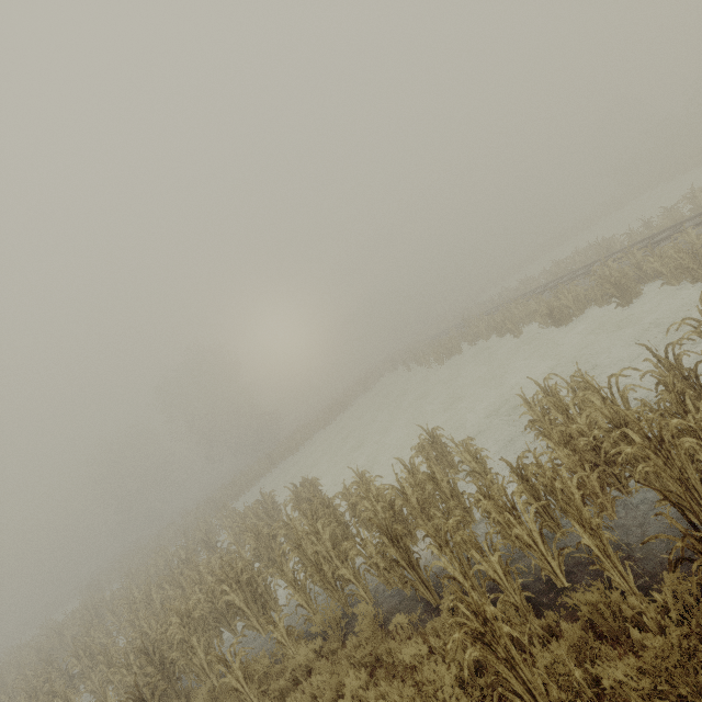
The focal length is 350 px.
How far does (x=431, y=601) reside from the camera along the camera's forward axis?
20.3 feet

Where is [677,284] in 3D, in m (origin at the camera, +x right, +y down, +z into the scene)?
(11.17, -2.27, 12.02)

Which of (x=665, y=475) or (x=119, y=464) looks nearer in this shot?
(x=665, y=475)

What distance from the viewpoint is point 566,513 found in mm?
5832

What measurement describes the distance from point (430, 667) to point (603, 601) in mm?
2262

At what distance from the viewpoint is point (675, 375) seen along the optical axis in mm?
5363

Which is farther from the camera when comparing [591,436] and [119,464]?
[119,464]

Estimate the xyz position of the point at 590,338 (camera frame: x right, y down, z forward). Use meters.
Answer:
(9.32, -0.49, 13.66)

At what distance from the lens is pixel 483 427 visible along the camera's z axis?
1245 centimetres

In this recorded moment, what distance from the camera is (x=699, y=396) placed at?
16.0ft

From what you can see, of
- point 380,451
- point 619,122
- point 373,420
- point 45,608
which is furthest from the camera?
point 619,122

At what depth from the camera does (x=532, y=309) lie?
19891mm

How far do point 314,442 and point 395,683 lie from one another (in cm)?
3052

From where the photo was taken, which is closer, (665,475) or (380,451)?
(665,475)

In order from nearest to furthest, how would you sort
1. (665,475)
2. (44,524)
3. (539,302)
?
(665,475)
(539,302)
(44,524)

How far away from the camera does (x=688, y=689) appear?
3.09 meters

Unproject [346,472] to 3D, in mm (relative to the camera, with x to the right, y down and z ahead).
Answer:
(-261, 6410, 18562)

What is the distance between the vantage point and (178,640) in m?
8.59

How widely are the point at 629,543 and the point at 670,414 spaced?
2.02m

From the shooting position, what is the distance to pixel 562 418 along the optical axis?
20.5ft

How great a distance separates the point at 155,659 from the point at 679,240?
2184 centimetres

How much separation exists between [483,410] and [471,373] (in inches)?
277
